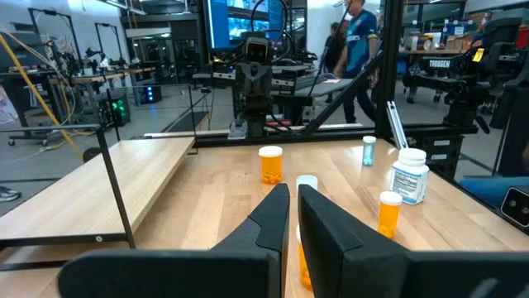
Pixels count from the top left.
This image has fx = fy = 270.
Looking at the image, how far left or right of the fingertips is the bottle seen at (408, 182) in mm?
Right by 215 mm.
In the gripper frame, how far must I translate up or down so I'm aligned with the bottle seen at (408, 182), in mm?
Down by 135 mm.
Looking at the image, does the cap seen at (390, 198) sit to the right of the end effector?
Yes.
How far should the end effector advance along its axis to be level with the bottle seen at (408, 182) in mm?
~287 mm.
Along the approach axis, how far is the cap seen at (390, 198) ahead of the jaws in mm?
~203 mm.
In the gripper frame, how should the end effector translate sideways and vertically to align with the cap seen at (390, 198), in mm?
Right by 147 mm / down by 116 mm.
